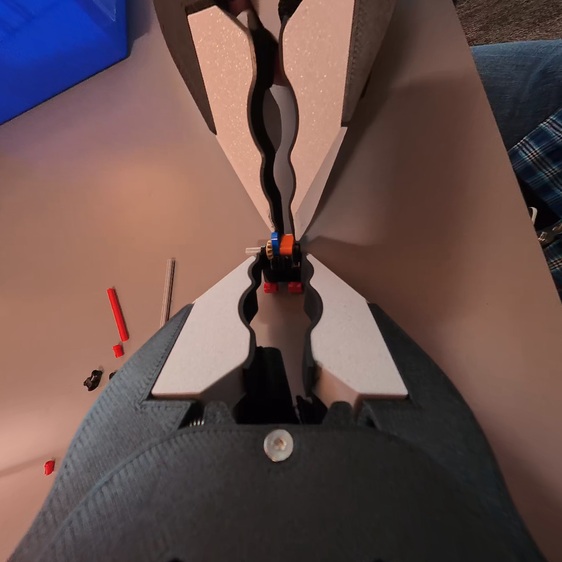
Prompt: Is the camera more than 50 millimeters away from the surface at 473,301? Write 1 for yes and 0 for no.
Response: 1

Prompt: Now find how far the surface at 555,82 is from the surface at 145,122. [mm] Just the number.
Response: 357

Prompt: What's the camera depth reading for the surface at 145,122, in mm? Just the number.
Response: 211

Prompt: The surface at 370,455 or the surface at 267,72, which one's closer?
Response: surface at 370,455

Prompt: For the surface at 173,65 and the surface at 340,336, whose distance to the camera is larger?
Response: surface at 173,65

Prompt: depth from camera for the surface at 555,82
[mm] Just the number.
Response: 201

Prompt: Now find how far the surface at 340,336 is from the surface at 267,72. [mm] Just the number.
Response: 120

